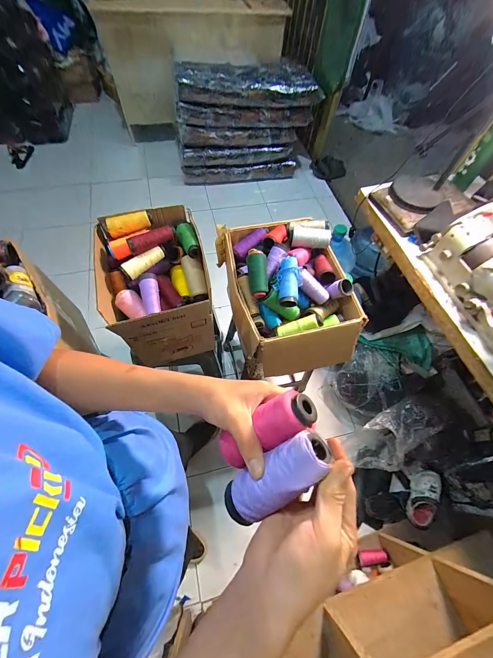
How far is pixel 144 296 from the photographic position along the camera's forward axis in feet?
2.106

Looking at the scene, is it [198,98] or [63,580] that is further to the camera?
[198,98]

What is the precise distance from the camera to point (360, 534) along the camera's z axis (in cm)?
108.2

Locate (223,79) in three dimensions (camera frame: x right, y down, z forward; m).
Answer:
(-0.129, -1.405, 1.500)

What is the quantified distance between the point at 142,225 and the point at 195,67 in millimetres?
1326

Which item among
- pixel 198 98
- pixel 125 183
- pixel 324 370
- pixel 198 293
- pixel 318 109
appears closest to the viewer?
pixel 198 293

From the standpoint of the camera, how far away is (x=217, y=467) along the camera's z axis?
1.175 m

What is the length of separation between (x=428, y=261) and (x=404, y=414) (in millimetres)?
598

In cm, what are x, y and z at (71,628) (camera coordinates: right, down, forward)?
(-12.3, 21.0, 18.7)

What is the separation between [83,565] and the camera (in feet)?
0.664

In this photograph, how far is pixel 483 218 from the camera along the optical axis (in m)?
0.709

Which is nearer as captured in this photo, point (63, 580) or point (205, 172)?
point (63, 580)

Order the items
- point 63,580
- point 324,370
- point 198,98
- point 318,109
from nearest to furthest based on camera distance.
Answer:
point 63,580
point 324,370
point 198,98
point 318,109

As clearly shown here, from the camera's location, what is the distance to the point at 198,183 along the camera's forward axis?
2036mm

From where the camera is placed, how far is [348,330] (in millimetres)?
688

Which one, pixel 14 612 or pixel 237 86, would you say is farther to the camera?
pixel 237 86

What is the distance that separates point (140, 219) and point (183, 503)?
62.6 centimetres

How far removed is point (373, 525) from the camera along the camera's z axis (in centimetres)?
109.3

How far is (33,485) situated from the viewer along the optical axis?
16.8cm

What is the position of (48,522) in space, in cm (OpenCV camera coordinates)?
(-13.0, 12.7, 17.6)

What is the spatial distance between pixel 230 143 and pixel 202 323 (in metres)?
1.673

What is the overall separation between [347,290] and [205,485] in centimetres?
98.1

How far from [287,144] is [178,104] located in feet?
2.534
